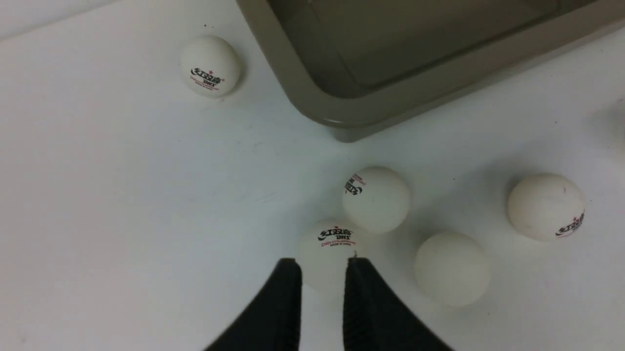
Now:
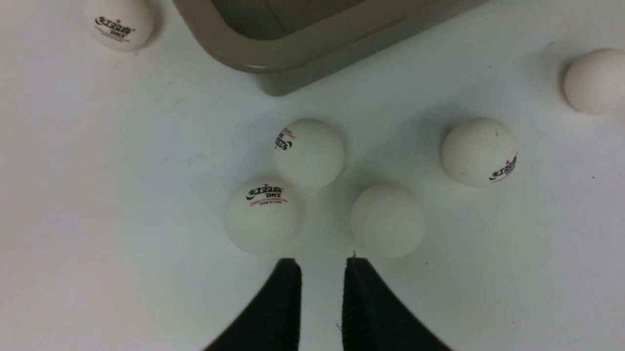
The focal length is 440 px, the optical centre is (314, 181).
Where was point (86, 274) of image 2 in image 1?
[167, 298]
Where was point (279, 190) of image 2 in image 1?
[348, 232]
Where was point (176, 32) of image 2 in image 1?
[259, 82]
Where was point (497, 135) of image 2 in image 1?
[565, 192]
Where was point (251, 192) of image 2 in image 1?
[322, 233]
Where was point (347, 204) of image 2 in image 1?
[410, 250]
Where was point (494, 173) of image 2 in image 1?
[560, 229]
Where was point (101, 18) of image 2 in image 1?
[196, 69]
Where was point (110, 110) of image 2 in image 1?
[196, 150]
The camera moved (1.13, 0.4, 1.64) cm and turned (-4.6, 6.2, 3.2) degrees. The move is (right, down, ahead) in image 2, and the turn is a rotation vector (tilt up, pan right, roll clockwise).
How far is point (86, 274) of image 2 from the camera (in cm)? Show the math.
In image 1: (167, 298)
Lens distortion: small
With the camera's turn undone = (167, 298) rotated by (4.6, -6.2, -3.2) degrees = (121, 274)
Shift in x = 121 − 86 = 35 px
Pixels from centre = 121 − 314 = -193 px
Depth = (focal length × move right − pixels from centre × move ahead) / shift = (440 × 1.13 − (-193) × 1.64) / 35 = (497.2 − (-316.52)) / 35 = 813.72 / 35 = 23.2 cm
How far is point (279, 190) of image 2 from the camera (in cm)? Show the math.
In image 1: (348, 232)
Lens distortion: small
With the camera's turn undone = (348, 232) rotated by (4.6, -6.2, -3.2) degrees = (302, 196)
Shift in x = 302 − 279 = 23 px
Pixels from centre = 302 − 314 = -12 px
Depth = (focal length × move right − pixels from centre × move ahead) / shift = (440 × 1.13 − (-12) × 1.64) / 23 = (497.2 − (-19.68)) / 23 = 516.88 / 23 = 22.5 cm
